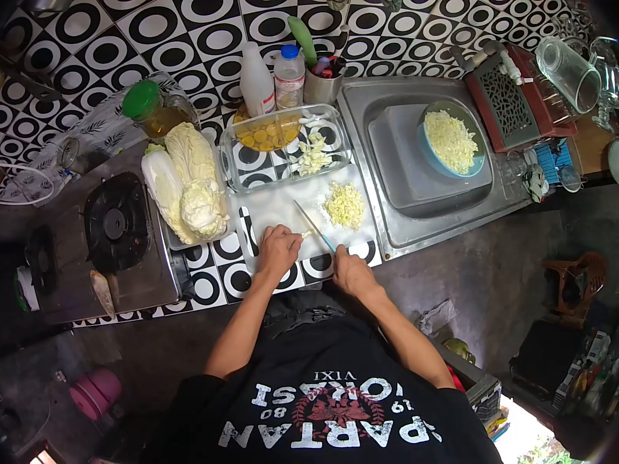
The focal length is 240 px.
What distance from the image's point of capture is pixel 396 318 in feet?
1.266

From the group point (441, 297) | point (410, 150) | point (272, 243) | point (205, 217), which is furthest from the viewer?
point (441, 297)

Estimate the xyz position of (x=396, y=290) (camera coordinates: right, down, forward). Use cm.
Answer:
(55.5, 37.1, 141.8)

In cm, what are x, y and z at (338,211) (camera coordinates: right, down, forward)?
(6.8, -4.8, 55.4)

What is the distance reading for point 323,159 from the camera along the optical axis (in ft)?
1.803

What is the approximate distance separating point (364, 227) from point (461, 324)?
1.523 meters

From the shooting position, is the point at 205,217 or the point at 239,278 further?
the point at 239,278

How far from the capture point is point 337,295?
1.841 ft

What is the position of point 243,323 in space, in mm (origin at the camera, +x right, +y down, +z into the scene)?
(-117, 164, 393)

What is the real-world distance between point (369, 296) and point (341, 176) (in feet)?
0.984

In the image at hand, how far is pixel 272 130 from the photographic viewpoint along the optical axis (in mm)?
552

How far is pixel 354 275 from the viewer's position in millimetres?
443

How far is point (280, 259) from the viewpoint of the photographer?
1.578ft

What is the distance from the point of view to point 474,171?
0.494 meters

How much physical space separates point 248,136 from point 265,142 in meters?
0.050

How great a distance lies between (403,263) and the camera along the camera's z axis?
55.99 inches

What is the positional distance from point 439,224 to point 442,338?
4.279 ft

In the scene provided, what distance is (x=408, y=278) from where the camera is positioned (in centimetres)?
143.2

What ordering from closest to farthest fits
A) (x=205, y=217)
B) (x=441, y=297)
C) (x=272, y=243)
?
1. (x=205, y=217)
2. (x=272, y=243)
3. (x=441, y=297)

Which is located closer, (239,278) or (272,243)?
(272,243)

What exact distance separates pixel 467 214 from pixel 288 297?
568 mm

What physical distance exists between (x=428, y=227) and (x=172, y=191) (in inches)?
24.07

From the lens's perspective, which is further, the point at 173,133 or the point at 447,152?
the point at 447,152
